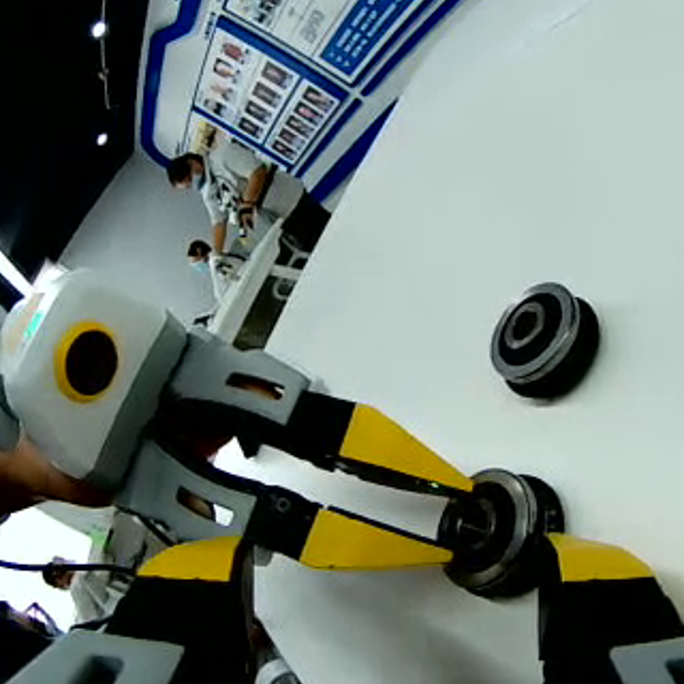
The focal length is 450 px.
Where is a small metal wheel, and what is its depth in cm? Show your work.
Location: (546, 340)
Edges: (506, 382), (585, 304)
Apparent size = sqrt((585 - 506)^2 + (382 - 304)^2) = 111 px
Physical size ≈ 4.1 cm
Depth = focal length * physical size / apparent size = 450 * 4.1 / 111 = 16.6 cm
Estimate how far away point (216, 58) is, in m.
2.646
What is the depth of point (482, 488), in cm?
14.1
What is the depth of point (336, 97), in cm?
275.1
